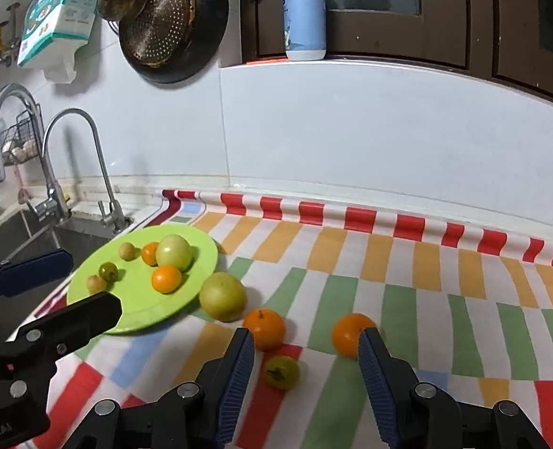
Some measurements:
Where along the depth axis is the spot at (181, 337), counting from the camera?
10.8 inches

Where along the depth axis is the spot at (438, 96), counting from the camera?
12.4 inches

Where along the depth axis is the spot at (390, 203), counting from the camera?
16.1 inches

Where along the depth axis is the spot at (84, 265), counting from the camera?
14.4 inches

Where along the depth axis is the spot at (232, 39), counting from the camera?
16.2 inches

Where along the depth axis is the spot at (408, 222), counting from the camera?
15.2 inches

